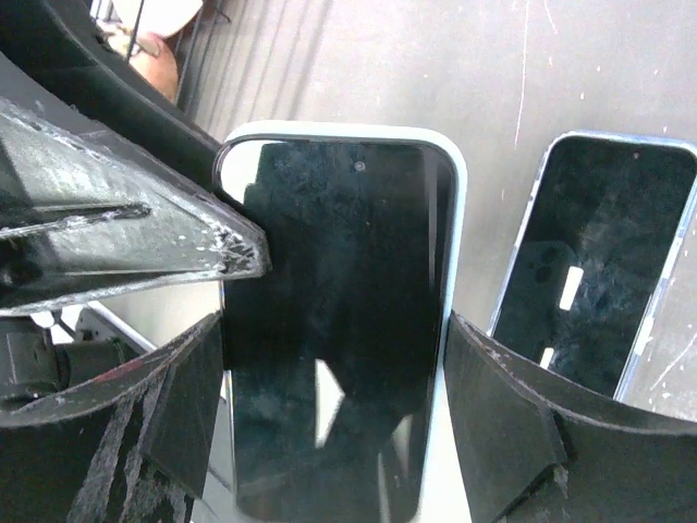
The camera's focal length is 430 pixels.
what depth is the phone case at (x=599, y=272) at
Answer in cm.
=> 22.6 cm
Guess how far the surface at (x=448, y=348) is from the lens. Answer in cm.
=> 13.7 cm
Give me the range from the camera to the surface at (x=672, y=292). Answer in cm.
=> 21.6 cm
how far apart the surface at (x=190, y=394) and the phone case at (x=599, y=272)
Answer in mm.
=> 213 mm
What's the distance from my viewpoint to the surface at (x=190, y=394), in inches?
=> 4.1 in
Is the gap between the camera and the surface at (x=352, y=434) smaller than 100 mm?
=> Nope
